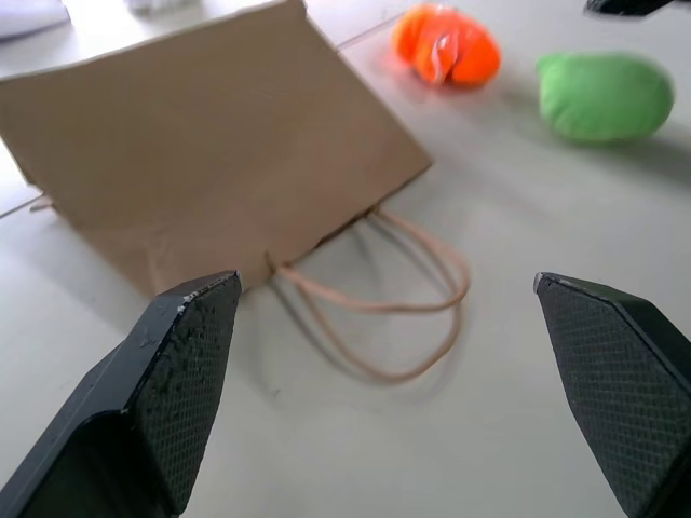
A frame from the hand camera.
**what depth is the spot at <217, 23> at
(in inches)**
10 in

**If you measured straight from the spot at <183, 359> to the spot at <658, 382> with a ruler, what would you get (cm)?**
7 cm

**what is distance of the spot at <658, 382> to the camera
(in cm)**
6 cm

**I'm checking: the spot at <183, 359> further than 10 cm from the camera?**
no

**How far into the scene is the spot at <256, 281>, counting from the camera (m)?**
0.24 m

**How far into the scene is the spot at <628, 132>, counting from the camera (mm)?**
321 mm

